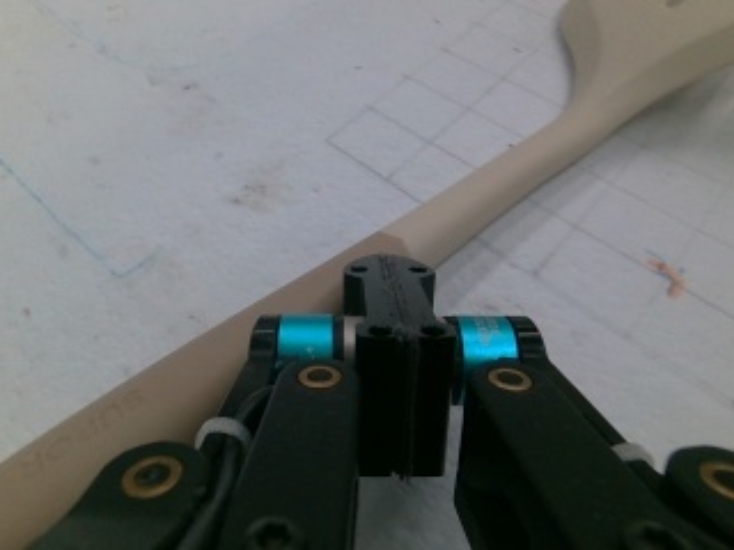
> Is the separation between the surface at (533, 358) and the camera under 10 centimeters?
Yes
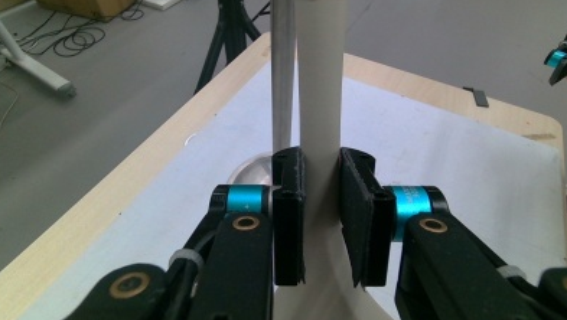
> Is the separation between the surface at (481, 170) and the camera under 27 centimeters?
No
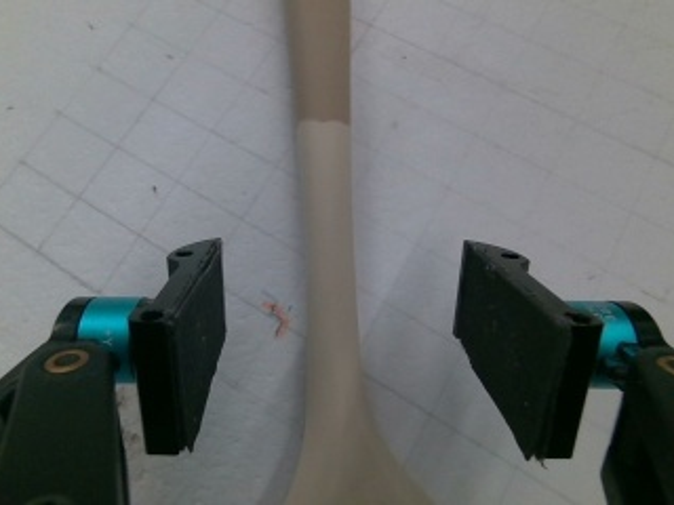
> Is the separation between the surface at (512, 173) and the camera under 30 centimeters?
Yes
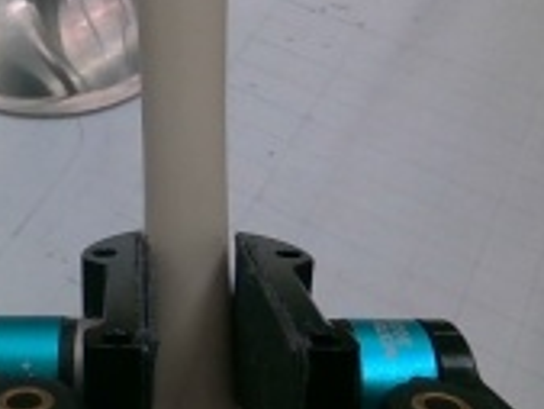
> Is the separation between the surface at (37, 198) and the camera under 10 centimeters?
No
